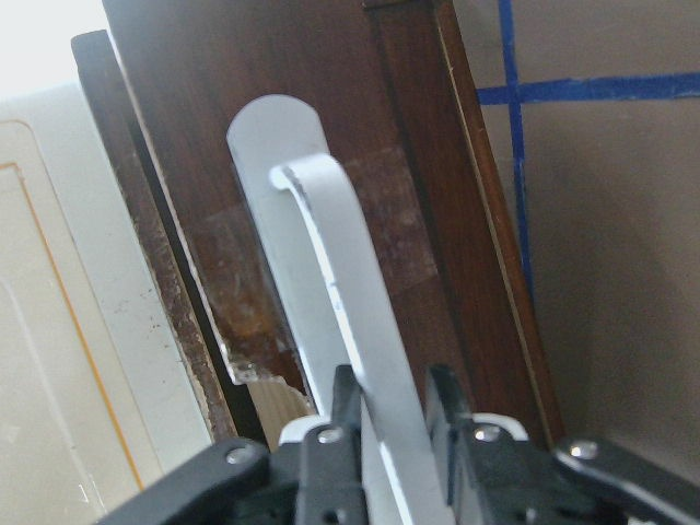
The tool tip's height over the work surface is 0.143 metres.
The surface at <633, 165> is 0.000 metres above the work surface.
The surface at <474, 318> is 0.043 metres above the work surface.
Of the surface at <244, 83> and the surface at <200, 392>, the surface at <200, 392> is higher.
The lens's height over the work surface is 0.192 metres.
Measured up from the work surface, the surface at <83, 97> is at 0.204 metres.
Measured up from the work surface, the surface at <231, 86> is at 0.160 metres.
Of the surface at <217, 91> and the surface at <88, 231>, the surface at <88, 231> is higher.
